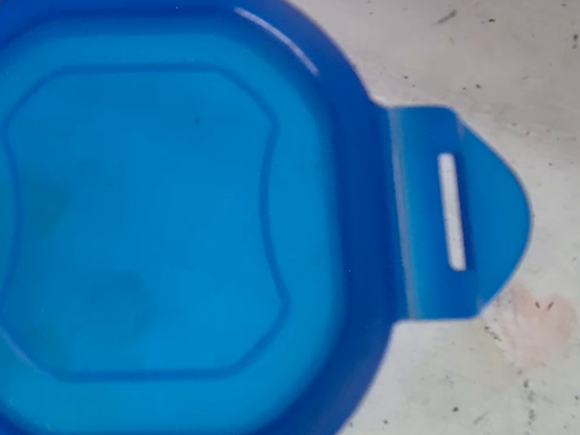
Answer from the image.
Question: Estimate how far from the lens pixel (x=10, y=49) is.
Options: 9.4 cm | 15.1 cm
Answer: 9.4 cm

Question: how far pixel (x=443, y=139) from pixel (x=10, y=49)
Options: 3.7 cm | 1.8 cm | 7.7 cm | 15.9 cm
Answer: 7.7 cm

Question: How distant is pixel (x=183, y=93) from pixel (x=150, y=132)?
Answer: 0.9 cm

